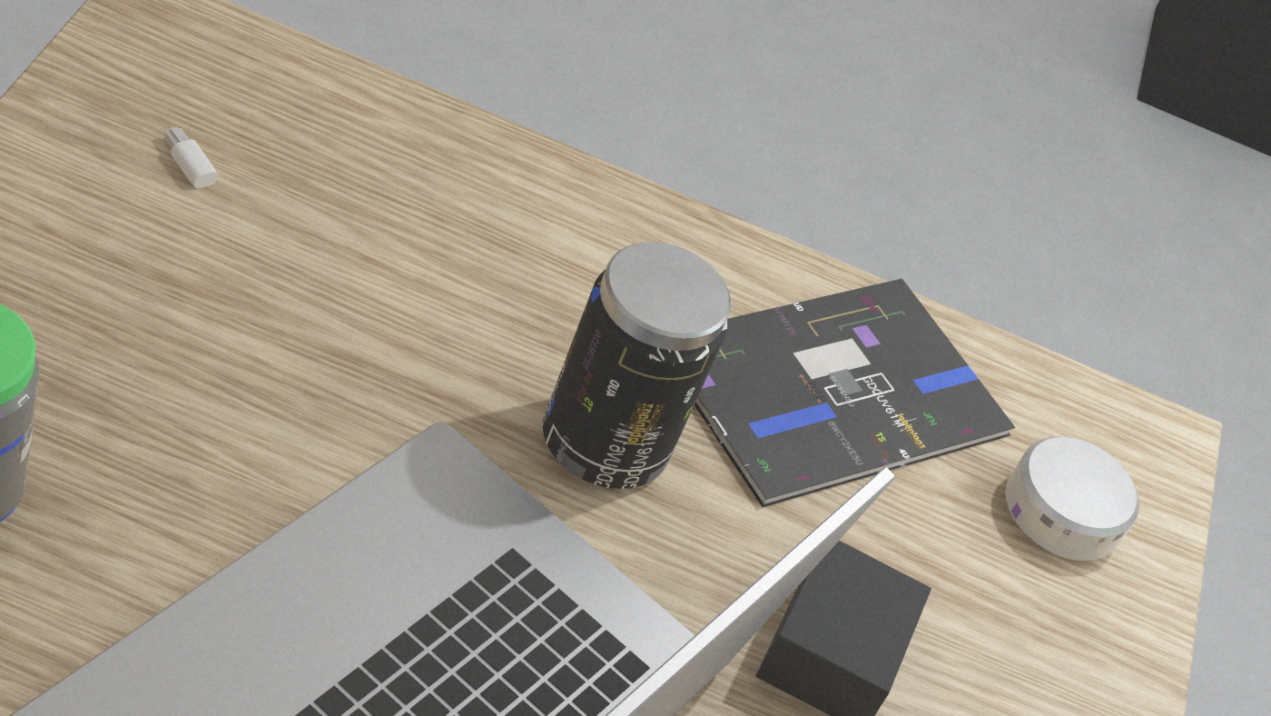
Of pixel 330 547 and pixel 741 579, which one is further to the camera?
pixel 741 579

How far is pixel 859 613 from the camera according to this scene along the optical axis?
4.249 feet

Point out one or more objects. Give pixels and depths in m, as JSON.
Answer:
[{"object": "book", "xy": [842, 392], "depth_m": 1.470}, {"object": "jar", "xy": [636, 364], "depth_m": 1.278}]

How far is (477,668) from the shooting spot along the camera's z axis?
1230 millimetres

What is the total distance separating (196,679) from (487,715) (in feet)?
0.531

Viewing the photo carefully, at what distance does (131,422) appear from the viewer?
4.249 ft

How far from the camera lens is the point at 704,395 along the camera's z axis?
1.431 m

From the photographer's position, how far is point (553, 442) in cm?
136.0

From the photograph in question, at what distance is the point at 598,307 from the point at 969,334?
0.380m

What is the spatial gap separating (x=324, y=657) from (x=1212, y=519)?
1.441 metres

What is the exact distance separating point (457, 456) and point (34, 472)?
25.2cm

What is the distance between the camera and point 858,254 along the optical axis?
253.1 cm

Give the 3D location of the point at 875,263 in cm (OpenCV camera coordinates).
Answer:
(28.1, -11.0, 252.8)

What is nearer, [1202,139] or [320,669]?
[320,669]

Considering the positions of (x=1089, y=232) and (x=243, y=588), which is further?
(x=1089, y=232)

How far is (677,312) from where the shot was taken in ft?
4.187

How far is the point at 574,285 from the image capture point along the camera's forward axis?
4.857ft

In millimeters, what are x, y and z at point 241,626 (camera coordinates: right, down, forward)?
(-220, 150, 1206)
